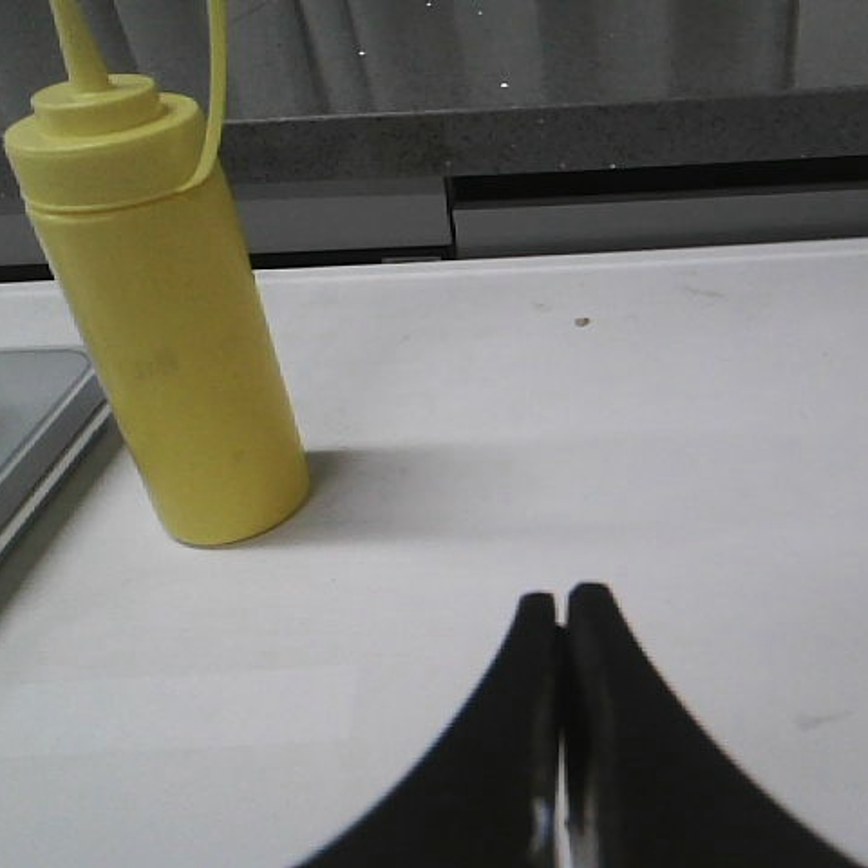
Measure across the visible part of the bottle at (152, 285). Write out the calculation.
True size ≈ 17.4 cm
Edges: (115, 75), (198, 546)
Size in pixels = √((198 - 115)² + (546 - 75)²) = 478 px
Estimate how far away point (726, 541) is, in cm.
34.5
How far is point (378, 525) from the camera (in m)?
0.364
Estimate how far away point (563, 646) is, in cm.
9.6
